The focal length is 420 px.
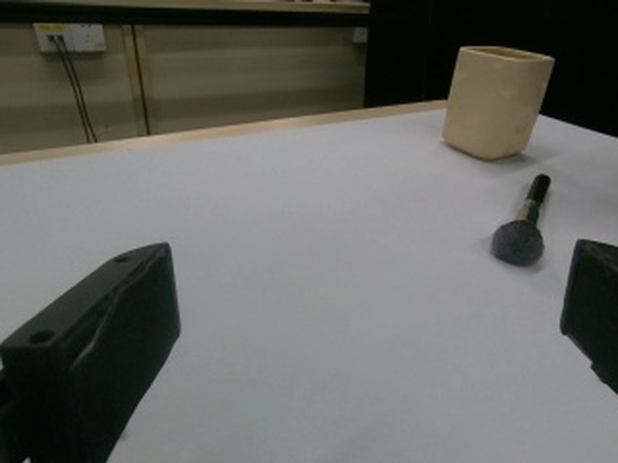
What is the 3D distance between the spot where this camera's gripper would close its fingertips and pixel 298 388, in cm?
10.7

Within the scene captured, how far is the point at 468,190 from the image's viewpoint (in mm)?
391

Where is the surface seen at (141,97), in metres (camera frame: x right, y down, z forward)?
(-0.563, -0.454, 1.442)

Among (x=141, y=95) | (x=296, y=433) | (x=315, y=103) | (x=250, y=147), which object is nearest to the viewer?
(x=296, y=433)

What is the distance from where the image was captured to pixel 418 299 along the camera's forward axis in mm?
252

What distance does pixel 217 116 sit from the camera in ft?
5.351

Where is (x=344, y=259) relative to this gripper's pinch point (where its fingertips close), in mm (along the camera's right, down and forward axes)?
(10, 12, 173)

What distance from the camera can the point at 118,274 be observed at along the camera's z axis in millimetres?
78

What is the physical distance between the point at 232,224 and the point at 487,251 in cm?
19.0

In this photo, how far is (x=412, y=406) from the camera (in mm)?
189

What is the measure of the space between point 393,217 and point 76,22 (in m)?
0.943

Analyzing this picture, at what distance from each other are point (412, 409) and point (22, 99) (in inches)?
57.05

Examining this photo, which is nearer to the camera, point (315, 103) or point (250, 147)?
point (250, 147)

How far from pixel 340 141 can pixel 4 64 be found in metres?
1.175

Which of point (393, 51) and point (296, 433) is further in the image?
point (393, 51)

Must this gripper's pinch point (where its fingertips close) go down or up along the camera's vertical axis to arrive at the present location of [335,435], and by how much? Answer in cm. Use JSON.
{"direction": "down", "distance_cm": 7.8}

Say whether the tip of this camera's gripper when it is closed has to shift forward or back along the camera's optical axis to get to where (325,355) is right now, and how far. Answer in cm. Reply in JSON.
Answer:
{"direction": "forward", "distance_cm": 9.9}

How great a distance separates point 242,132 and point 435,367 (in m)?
0.437

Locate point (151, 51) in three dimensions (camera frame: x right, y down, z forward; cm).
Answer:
(-51.3, -59.1, 139.1)

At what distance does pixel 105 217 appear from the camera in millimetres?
317

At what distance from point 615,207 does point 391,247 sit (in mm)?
242

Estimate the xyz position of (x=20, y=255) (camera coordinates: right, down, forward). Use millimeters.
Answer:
(-182, 15, 272)

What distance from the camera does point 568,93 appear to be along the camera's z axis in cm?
99.3

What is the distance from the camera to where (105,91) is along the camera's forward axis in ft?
4.468

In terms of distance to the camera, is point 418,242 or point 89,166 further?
point 89,166

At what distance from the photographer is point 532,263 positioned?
11.31 inches

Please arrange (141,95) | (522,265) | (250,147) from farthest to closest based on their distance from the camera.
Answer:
(141,95) > (250,147) > (522,265)
